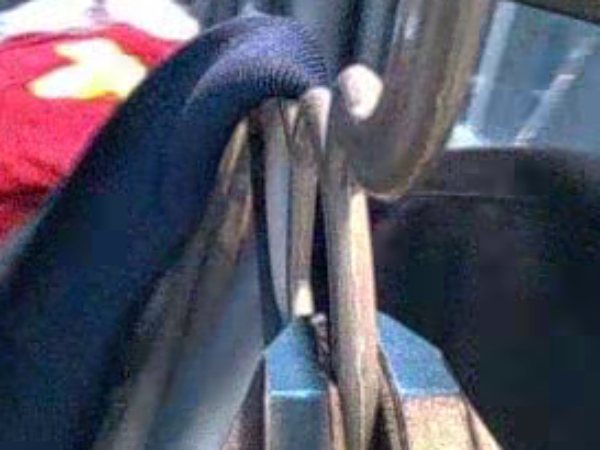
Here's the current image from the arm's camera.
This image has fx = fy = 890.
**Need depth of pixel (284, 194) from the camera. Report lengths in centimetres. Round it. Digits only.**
12

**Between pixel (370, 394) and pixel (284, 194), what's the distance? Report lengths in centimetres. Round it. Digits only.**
5

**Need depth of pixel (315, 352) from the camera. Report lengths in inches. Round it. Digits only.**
4

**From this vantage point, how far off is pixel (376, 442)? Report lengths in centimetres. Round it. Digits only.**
8

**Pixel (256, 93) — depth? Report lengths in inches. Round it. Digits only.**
6

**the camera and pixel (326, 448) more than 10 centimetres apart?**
no

